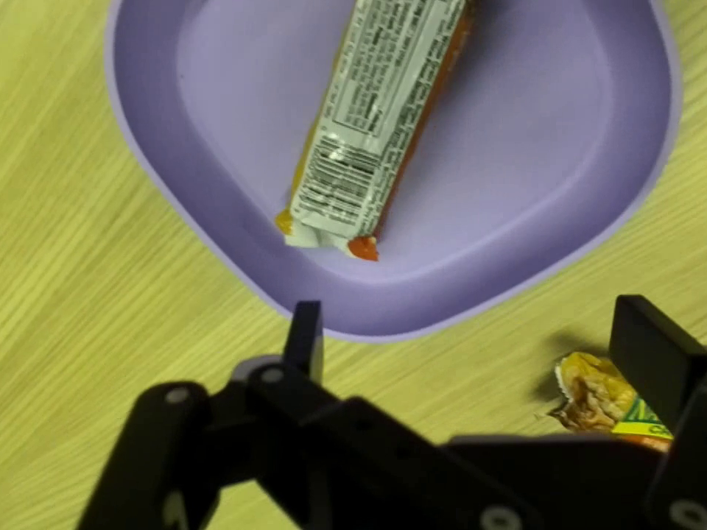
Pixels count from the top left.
What's the depth of the wrapped bar at pixel column 373, row 124 in this frame, in centimetres? No need to be exact. Reply in plain English. Close to 20 cm.
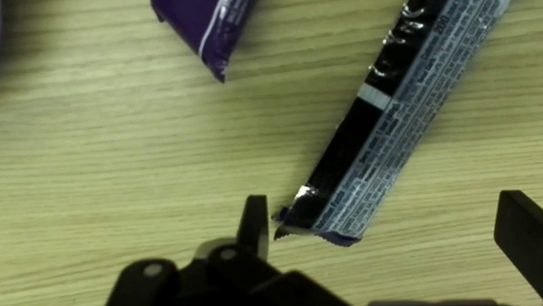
What's the depth of the black-and-silver bar at pixel column 408, row 99 in this frame, in centimetres? No need to be exact. Reply in plain English. Close to 19 cm.
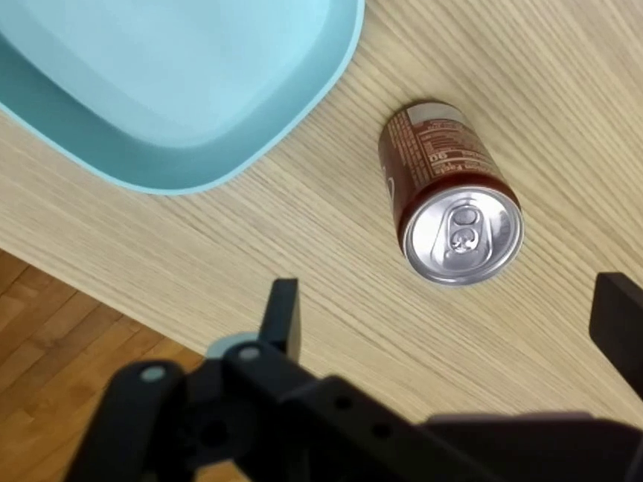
What's the depth of the dark red can at pixel column 446, row 190 in this frame, in centimetres? No need to be exact. Reply in plain English. Close to 22 cm.
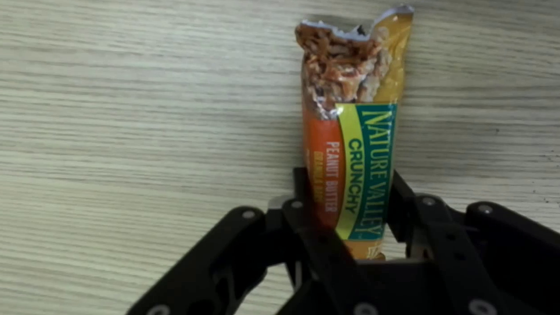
What's the depth of the surface at column 406, row 114 in this frame, in centimetres? No need to be exact. Reply in plain English. Close to 16 cm.
